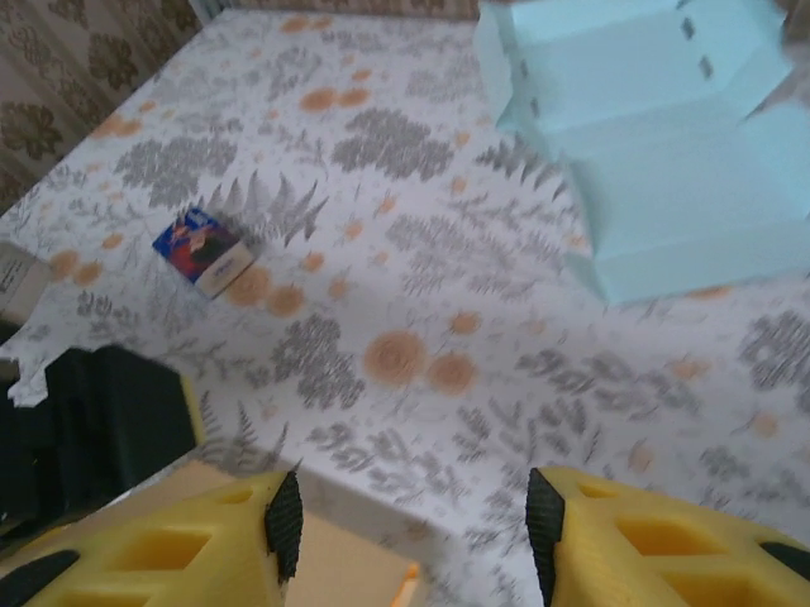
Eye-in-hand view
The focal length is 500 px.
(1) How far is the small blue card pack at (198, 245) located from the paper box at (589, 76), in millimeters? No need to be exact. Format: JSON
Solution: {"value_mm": 368}
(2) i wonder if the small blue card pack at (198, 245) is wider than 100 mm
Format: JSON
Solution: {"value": false}
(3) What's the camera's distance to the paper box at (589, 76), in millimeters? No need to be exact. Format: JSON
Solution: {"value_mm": 436}
